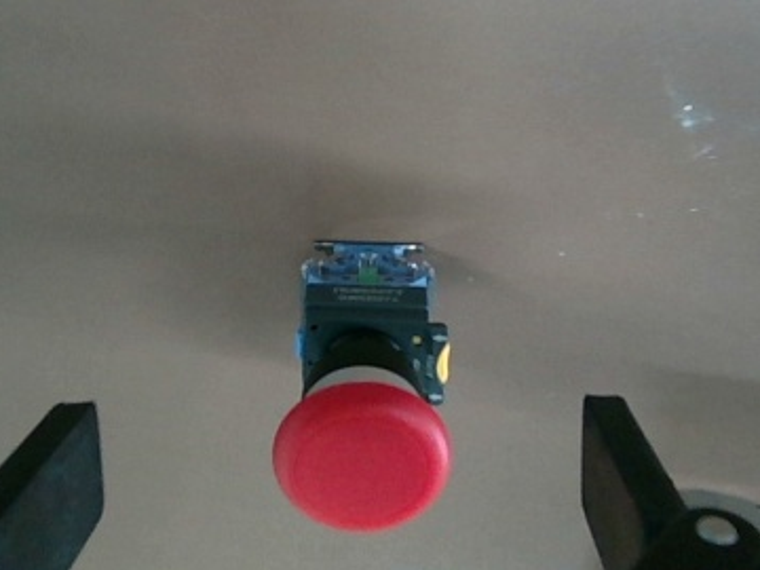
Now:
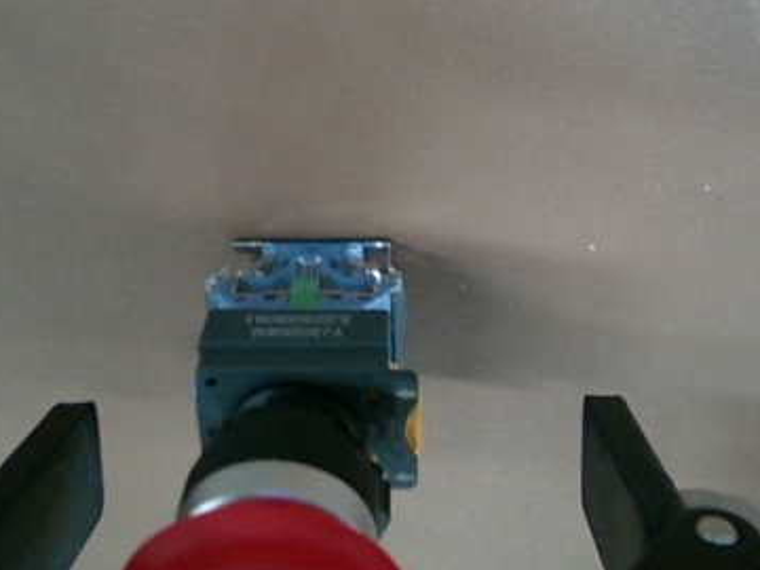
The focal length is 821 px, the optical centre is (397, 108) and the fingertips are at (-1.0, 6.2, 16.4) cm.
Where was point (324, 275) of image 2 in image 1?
[379, 265]
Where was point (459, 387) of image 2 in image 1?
[467, 353]
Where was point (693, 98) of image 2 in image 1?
[630, 153]
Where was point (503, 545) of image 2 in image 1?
[491, 479]
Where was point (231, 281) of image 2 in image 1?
[316, 267]
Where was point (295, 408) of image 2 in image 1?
[369, 343]
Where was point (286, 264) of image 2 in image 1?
[352, 258]
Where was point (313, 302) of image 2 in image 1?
[375, 281]
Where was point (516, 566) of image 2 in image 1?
[503, 493]
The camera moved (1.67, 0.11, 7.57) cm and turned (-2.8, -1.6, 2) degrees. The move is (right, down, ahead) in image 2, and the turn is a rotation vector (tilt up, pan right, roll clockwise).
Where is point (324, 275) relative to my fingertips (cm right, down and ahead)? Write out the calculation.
In image 1: (379, 265)
Lens distortion: small
With the camera's turn undone = (379, 265) rotated by (2.8, 1.6, -2) degrees = (407, 224)
Shift in x = 407 - 324 = 83 px
Pixels from centre = 407 - 397 = 10 px
Depth = (focal length * move right - pixels from centre * move ahead) / shift = (821 * 1.67 - 10 * 7.57) / 83 = (1371.07 - 75.7) / 83 = 1295.37 / 83 = 15.6 cm
Right of the camera = (x - centre x) * depth / focal length = (324 - 397) * 15.6 / 821 = -1.4 cm
Down from the camera = (y - centre y) * depth / focal length = (275 - 108) * 15.6 / 821 = 3.2 cm
From the fingertips = (right, down, depth) - fingertips = (-1.4, 3.2, 15.6) - (-1.0, 6.2, 16.4) = (-0.4, -3.0, -0.8) cm
If I closed now, would that point be between the fingertips? no
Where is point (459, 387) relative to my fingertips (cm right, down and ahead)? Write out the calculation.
In image 1: (467, 353)
Lens distortion: small
With the camera's turn undone = (467, 353) rotated by (2.8, 1.6, -2) degrees = (497, 308)
Shift in y = 308 - 387 = -79 px
Pixels from centre = 308 - 108 = 200 px
Depth = (focal length * move down - pixels from centre * move ahead) / shift = (821 * 0.11 - 200 * 7.57) / (-79) = (90.31 - 1514) / (-79) = -1423.69 / (-79) = 18.0 cm
Right of the camera = (x - centre x) * depth / focal length = (459 - 397) * 18.0 / 821 = 1.4 cm
Down from the camera = (y - centre y) * depth / focal length = (387 - 108) * 18.0 / 821 = 6.1 cm
From the fingertips = (right, down, depth) - fingertips = (1.4, 6.1, 18.0) - (-1.0, 6.2, 16.4) = (2.4, -0.1, 1.6) cm
If I closed now, would that point be between the fingertips? no
